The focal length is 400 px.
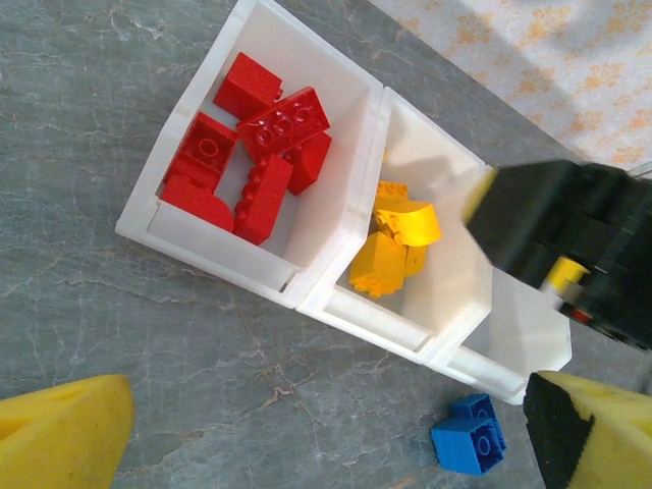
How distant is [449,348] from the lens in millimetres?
309

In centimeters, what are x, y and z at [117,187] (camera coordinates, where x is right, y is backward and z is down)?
(-13.1, -25.7, -3.7)

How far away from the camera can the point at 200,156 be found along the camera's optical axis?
0.889ft

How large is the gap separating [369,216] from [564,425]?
189 mm

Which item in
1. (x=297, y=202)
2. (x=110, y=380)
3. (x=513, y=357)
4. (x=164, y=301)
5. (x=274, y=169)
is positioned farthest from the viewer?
(x=513, y=357)

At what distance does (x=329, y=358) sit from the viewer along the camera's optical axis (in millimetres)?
303

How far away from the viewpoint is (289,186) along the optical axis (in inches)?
12.63

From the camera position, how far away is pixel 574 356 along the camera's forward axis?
0.493m

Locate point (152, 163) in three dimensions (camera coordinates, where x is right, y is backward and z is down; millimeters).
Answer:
(-88, -209, -43)

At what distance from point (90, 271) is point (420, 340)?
230mm

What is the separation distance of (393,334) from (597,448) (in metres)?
0.227

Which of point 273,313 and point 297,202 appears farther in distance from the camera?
point 297,202

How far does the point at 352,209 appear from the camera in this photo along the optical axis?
0.254 m

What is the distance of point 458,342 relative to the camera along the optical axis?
12.11 inches

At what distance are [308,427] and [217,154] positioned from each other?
0.201 meters

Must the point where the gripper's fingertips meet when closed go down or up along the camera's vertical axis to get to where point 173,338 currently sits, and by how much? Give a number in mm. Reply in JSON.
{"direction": "down", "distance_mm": 23}

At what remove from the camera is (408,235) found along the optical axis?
12.54 inches

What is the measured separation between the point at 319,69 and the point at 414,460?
313 millimetres

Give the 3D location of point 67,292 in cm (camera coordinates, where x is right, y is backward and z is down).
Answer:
(-14.3, -22.4, 2.7)

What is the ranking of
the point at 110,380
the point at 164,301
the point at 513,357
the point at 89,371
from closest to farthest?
the point at 110,380, the point at 89,371, the point at 164,301, the point at 513,357

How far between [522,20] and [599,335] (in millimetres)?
436

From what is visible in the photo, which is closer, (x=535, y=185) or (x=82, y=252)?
(x=535, y=185)

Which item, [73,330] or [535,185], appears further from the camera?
[73,330]

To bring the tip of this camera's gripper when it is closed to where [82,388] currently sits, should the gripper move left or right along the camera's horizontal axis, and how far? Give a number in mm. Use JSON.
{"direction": "left", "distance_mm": 51}

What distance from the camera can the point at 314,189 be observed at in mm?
306

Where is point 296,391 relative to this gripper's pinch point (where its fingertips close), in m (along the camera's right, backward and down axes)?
(-0.018, -0.187, 0.068)

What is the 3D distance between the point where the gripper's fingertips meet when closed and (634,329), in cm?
16.0
